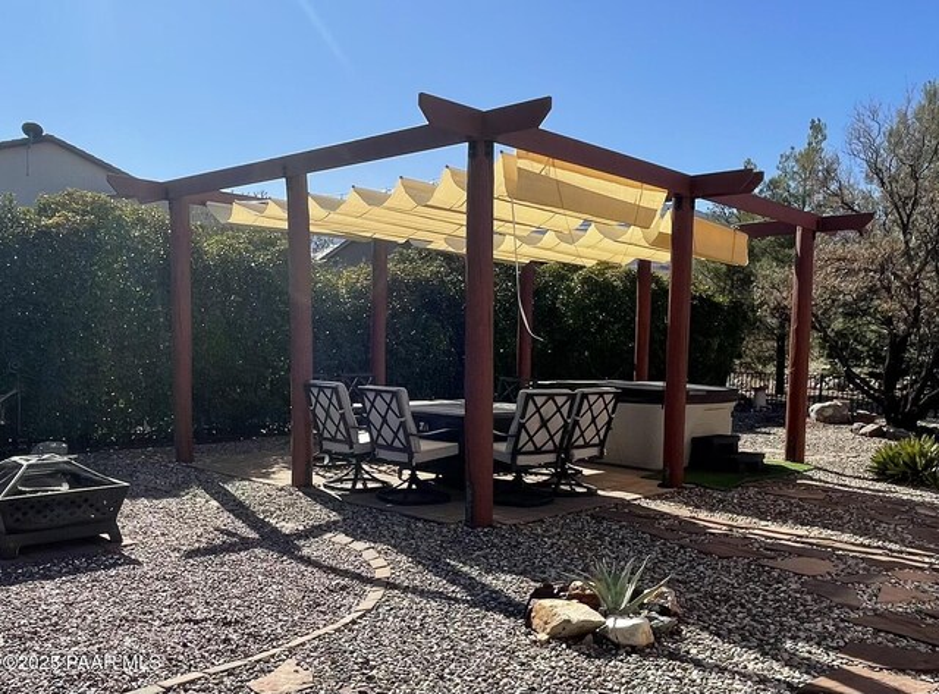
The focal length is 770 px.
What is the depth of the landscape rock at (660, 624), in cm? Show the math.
Endpoints: (646, 616), (678, 623)
Actual size ≈ 14.6 cm
Size in pixels = sqrt((678 - 646)^2 + (623 - 616)^2) = 33 px
Distance from the camera = focal length * actual size / size in pixels = 770 * 14.6 / 33 = 340.7 cm
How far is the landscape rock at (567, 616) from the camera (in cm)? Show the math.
Endpoints: (529, 619), (604, 619)
Actual size ≈ 32.4 cm
Size in pixels = 604 - 529 = 75 px
Distance from the camera = focal length * actual size / size in pixels = 770 * 32.4 / 75 = 332.6 cm
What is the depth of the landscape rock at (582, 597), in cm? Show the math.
Endpoints: (564, 590), (600, 604)
Actual size ≈ 17.8 cm
Size in pixels = sqrt((600 - 564)^2 + (604 - 590)^2) = 39 px
Distance from the camera = focal length * actual size / size in pixels = 770 * 17.8 / 39 = 351.4 cm
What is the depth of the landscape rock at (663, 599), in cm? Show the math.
Endpoints: (648, 606), (680, 606)
Actual size ≈ 14.6 cm
Size in pixels = 680 - 648 = 32 px
Distance from the camera = focal length * actual size / size in pixels = 770 * 14.6 / 32 = 351.3 cm
